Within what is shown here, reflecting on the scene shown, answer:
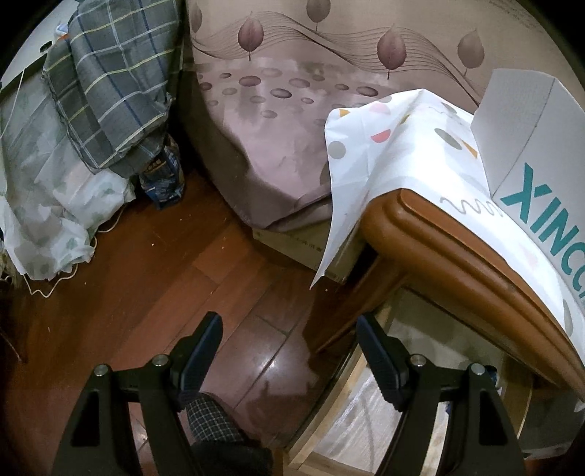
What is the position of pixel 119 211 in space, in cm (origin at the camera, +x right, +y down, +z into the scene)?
(-68.5, -16.3, 70.8)

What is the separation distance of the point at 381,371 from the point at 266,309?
499 mm

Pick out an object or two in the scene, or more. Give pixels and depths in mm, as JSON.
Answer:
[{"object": "open drawer", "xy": [384, 421], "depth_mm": 212}, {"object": "wooden floor", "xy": [146, 275], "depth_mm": 583}]

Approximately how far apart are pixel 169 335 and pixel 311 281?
1.352 ft

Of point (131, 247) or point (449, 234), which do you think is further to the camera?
point (131, 247)

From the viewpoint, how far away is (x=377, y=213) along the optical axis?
0.110 meters

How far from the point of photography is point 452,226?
0.091 metres

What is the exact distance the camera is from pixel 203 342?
85mm

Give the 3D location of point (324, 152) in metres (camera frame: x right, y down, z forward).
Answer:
(0.071, -0.201, 0.418)

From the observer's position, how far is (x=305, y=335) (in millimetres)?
527

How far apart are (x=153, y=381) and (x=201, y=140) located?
2.359 ft

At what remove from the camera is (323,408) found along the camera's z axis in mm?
186

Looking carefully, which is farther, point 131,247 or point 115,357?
point 131,247

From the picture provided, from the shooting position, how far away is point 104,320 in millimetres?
488

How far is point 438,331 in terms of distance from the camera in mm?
276

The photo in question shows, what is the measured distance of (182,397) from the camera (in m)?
0.061

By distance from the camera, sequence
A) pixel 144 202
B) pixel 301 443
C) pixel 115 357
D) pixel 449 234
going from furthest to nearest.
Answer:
pixel 144 202 → pixel 115 357 → pixel 301 443 → pixel 449 234

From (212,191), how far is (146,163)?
0.284 metres
